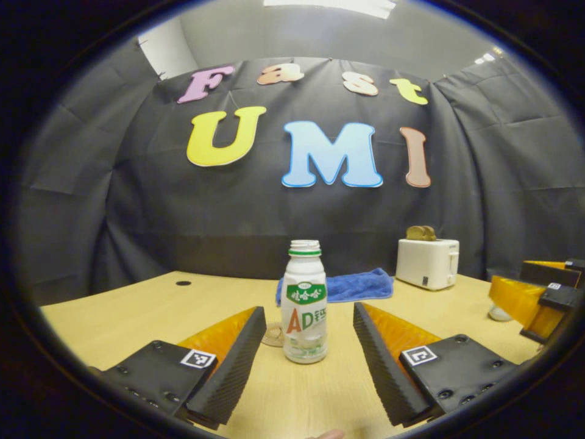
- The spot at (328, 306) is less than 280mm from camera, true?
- No
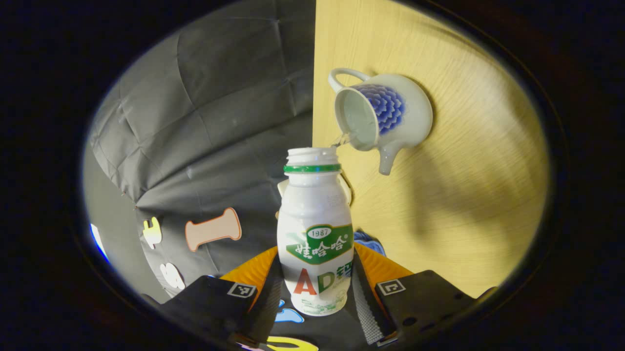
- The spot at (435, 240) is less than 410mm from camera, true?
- Yes
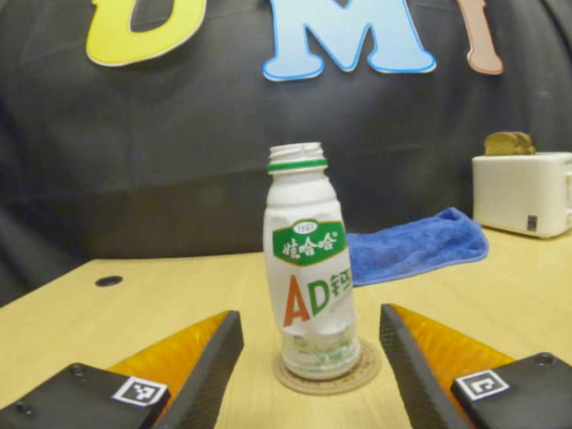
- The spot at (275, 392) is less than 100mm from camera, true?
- No
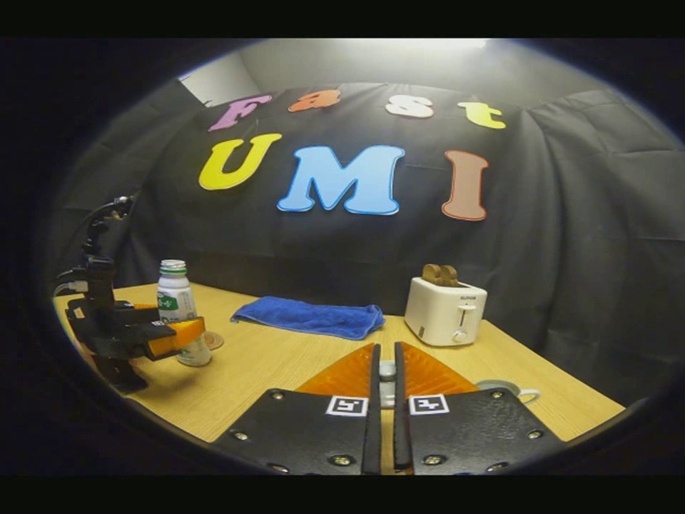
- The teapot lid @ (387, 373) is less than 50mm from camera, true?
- No
